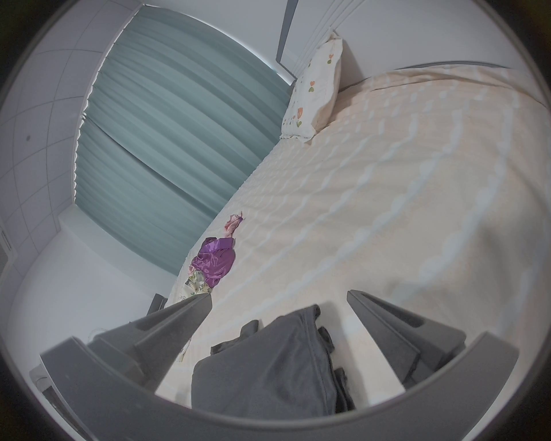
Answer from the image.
Is the spot at pixel x=273, y=184 nearer the camera than the spot at pixel x=347, y=307, or is it the reverse? Return JSON. Answer: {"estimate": "spot at pixel x=347, y=307"}
From where the camera is, is the spot at pixel x=335, y=173 the more distant one compared to the spot at pixel x=236, y=92? Return JSON. Answer: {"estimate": false}
Which one is more distant from the lens: the spot at pixel x=402, y=184 or the spot at pixel x=395, y=270? Return JSON. Answer: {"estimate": "spot at pixel x=402, y=184"}
Work out how far the spot at pixel x=203, y=184 is from the camera's viewpoint. Give it in centimeters. Return JSON. Answer: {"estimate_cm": 153.2}
how far is the spot at pixel x=395, y=270 from the spot at pixel x=347, y=307 in real life
Give it in centimeters. Return JSON. Answer: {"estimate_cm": 5.9}
Let me check the distance from the spot at pixel x=335, y=173 to the spot at pixel x=236, y=92. Give it in centimeters. Return JSON. Answer: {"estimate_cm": 143.6}
how far the spot at pixel x=273, y=184 from the spot at pixel x=402, y=184
Give it in centimeters. Return JSON. Answer: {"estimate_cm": 42.2}
